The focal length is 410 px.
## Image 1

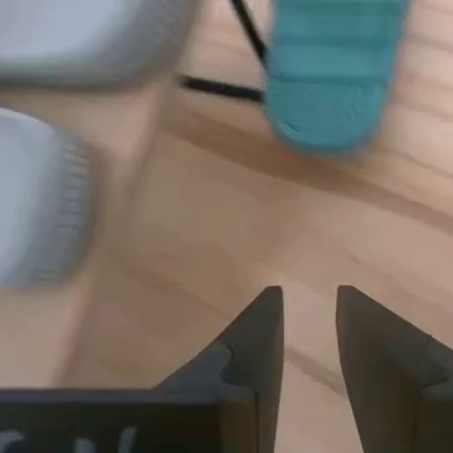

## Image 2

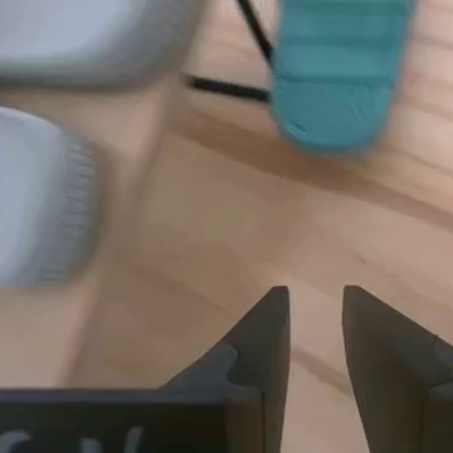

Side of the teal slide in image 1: right.
